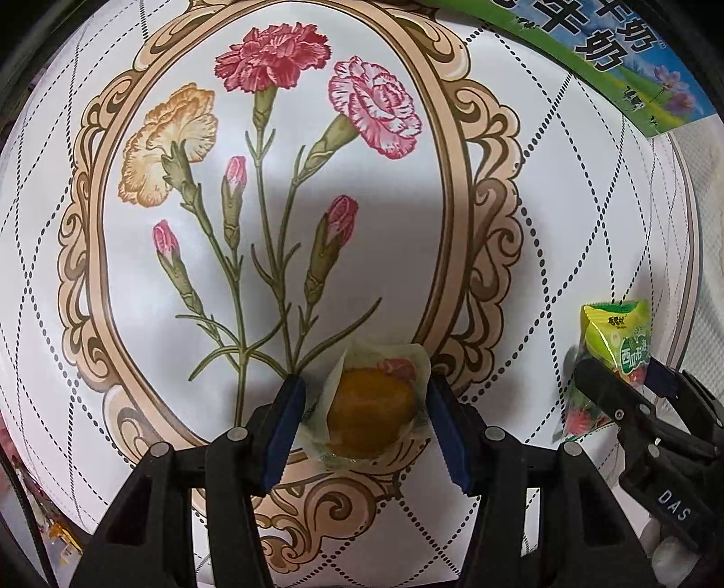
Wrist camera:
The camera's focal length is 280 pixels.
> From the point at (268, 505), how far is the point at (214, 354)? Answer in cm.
Best guess: 9.4 cm.
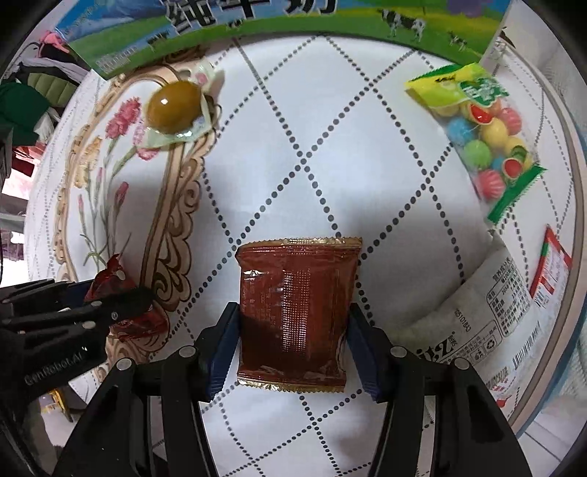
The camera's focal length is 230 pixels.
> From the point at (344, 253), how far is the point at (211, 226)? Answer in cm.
Best guess: 8.4 cm.
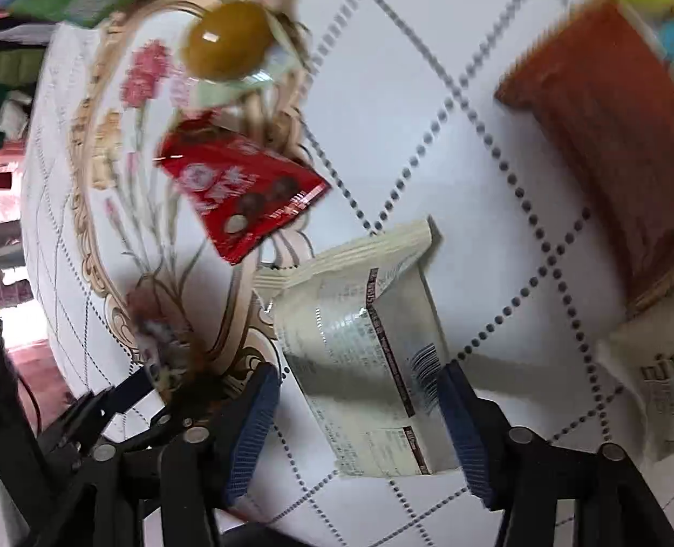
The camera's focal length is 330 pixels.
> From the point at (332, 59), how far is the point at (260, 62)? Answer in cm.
Best guess: 3.2 cm.
